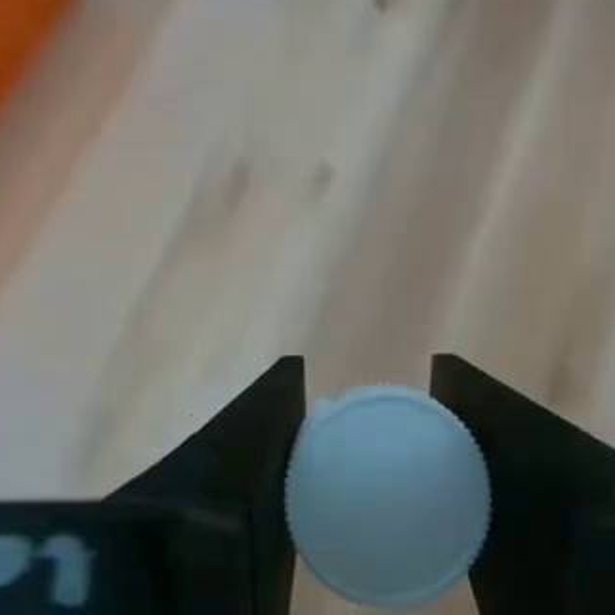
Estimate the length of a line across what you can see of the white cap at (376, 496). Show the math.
True span ~ 2.4 cm
Edge pixels: (287, 496), (489, 496)
Span in the image = 489 - 287 = 202 px
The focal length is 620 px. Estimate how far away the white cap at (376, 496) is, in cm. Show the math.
Depth = focal length * true span / span in the image = 620 * 2.4 / 202 = 7.4 cm
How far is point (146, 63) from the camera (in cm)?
21.9
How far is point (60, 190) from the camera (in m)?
0.204
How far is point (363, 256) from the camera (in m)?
0.186
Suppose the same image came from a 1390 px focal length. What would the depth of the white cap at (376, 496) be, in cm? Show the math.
Depth = focal length * true span / span in the image = 1390 * 2.4 / 202 = 16.5 cm
